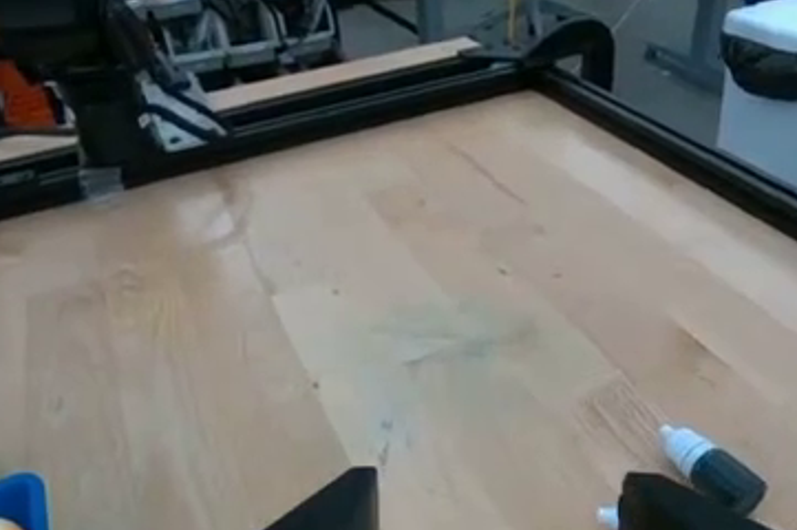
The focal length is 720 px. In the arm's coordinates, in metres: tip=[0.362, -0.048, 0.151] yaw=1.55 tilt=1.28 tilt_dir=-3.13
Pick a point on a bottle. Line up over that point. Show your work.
Bottle: pixel (720, 478)
Spot straight below the gripper: below the picture
Offset right in the picture ~ 0.090 m
Offset up in the picture ~ 0.124 m
Picture right, in the arm's axes = (cos(yaw), sin(yaw)) = (cos(1.55), sin(1.55)) = (0.021, 1.000)
Picture up, in the arm's axes = (-sin(yaw), cos(yaw)) = (-1.000, 0.021)
Move = offset right * picture right + offset up * picture up = 0.090 * (0.021, 1.000) + 0.124 * (-1.000, 0.021) = (-0.122, 0.093) m
New position = tip + move = (0.362, -0.048) + (-0.122, 0.093) = (0.240, 0.045) m
Length of the move = sqrt((-0.122)**2 + 0.093**2) = 0.153 m
Lined up before moving (within 0.02 m)? 0.153 >= 0.02, so no
